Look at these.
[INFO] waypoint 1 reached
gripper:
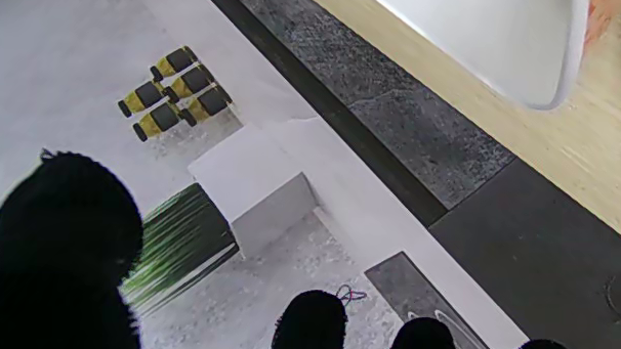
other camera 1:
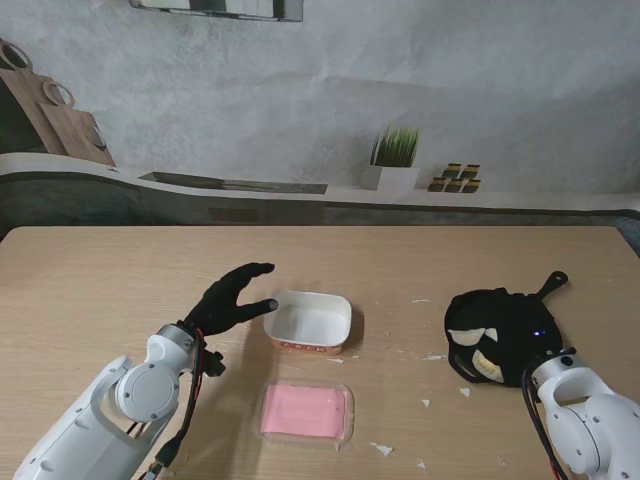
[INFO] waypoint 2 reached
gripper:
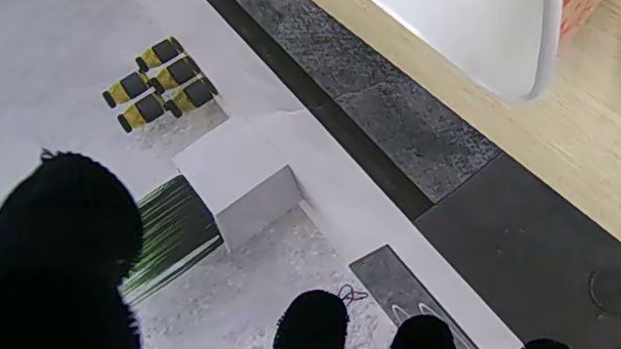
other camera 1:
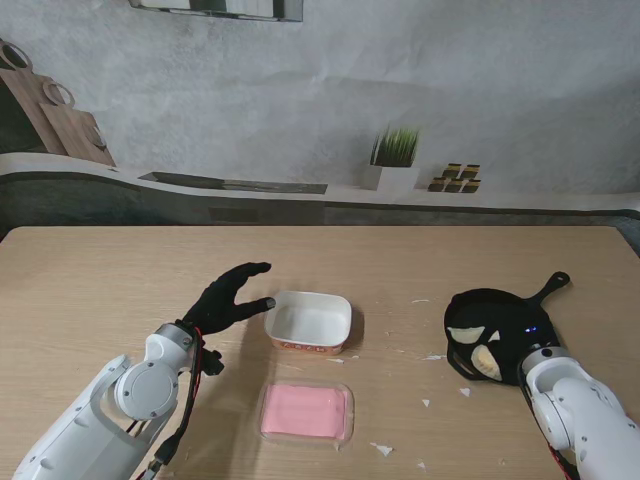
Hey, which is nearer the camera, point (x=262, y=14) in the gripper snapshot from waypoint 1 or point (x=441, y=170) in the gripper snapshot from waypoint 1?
Point (x=441, y=170) in the gripper snapshot from waypoint 1

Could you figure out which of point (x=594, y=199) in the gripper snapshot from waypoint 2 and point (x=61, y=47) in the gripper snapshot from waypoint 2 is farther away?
Point (x=61, y=47) in the gripper snapshot from waypoint 2

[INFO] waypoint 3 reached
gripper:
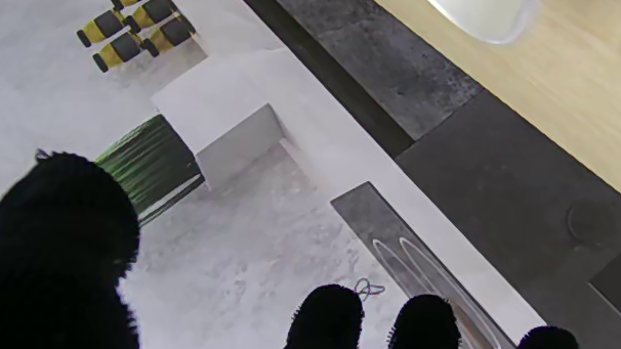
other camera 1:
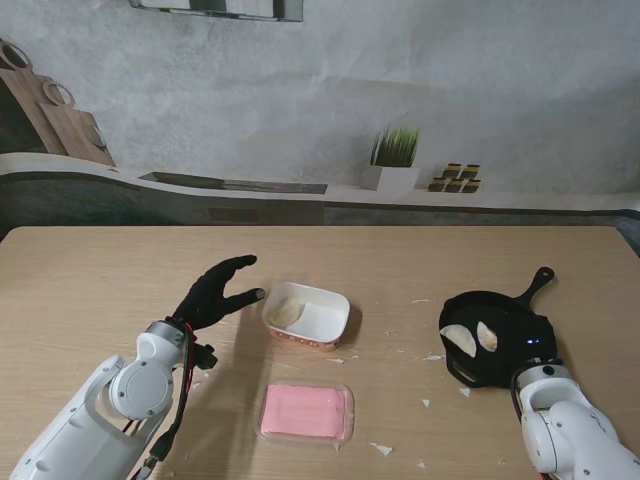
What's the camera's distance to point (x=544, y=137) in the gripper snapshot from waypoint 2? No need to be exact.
37 cm

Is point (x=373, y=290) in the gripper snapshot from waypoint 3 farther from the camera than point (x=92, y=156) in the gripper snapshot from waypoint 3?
No

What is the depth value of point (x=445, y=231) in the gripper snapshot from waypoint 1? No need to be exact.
46 cm

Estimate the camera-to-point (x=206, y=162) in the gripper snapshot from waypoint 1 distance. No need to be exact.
53 cm

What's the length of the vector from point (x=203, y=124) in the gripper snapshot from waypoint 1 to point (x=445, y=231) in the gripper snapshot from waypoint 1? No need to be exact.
26 cm

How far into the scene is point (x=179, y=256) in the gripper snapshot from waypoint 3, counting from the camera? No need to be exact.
48 cm

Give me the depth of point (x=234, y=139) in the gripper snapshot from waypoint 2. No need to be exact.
53 cm

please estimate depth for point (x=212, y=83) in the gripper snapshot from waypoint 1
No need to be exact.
59 cm

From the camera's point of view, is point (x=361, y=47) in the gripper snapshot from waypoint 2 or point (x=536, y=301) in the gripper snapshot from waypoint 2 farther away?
Point (x=361, y=47) in the gripper snapshot from waypoint 2

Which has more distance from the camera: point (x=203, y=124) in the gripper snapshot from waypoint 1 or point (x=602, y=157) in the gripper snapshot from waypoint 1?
Point (x=203, y=124) in the gripper snapshot from waypoint 1

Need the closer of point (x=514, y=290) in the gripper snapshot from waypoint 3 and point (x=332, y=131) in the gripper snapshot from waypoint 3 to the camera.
Point (x=514, y=290) in the gripper snapshot from waypoint 3

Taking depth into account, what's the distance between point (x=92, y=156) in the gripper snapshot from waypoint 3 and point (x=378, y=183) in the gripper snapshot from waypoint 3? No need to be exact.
27 cm

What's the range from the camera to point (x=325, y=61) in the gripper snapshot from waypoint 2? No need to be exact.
56 cm

